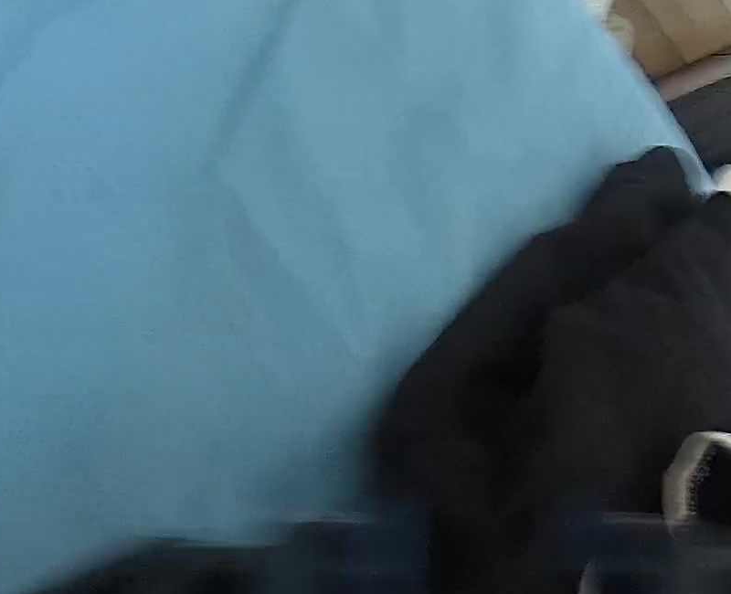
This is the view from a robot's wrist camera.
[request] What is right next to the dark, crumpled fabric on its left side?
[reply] A light blue sheet-like material
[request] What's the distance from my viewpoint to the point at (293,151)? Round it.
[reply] Approx. 18 centimeters
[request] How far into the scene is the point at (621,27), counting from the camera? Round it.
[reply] Approx. 156 centimeters
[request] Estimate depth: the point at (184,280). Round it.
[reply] Approx. 15 centimeters
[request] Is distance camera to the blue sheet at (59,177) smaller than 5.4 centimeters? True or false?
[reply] False
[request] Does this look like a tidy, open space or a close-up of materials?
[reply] A close-up of materials
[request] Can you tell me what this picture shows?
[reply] It is a blurry close-up of a smooth light blue sheet-like material beside crumpled black fabric, with a bit of tan and white clutter at the top right.
